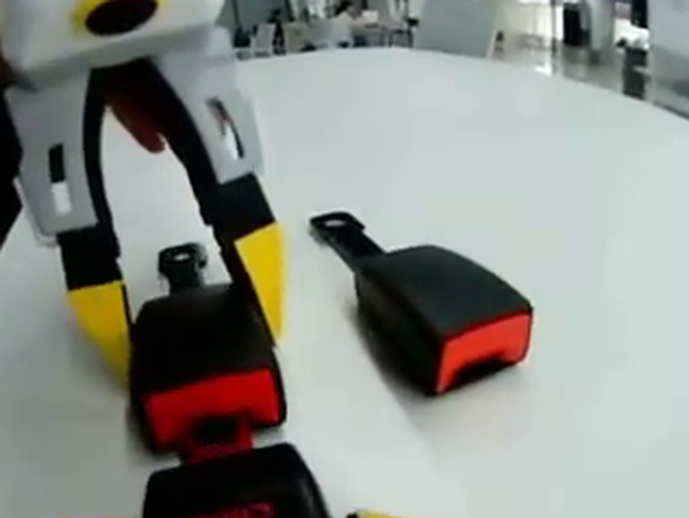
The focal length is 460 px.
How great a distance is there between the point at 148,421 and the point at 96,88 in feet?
0.414

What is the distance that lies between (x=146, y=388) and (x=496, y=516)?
0.119m

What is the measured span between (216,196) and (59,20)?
9.0 centimetres

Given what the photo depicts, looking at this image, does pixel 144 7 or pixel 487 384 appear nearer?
pixel 144 7

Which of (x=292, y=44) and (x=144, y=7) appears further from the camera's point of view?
(x=292, y=44)

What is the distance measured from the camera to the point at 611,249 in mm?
272

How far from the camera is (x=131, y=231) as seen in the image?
11.94 inches

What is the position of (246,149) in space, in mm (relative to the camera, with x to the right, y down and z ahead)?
(-37, -44, 175)

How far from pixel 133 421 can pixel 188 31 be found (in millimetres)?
145

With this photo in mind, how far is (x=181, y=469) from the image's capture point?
0.108 m

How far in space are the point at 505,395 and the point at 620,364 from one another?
0.067m

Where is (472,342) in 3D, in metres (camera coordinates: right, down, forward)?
(0.046, 0.028, 0.157)

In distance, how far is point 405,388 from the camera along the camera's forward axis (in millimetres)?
173

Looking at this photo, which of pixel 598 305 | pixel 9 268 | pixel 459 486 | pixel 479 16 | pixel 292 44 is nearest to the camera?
pixel 459 486

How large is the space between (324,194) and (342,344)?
0.170 m

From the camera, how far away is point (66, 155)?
0.141 m

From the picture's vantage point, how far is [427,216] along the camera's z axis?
307 mm

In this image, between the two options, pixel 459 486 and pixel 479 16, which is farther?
pixel 479 16

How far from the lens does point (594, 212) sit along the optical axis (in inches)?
12.71

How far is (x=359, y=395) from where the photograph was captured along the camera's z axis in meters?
0.170

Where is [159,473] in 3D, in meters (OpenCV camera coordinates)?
(-0.048, 0.057, 0.106)

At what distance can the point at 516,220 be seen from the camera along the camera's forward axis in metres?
0.303

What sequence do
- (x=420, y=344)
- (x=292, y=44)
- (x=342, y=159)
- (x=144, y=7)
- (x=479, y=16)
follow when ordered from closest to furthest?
(x=144, y=7)
(x=420, y=344)
(x=342, y=159)
(x=479, y=16)
(x=292, y=44)
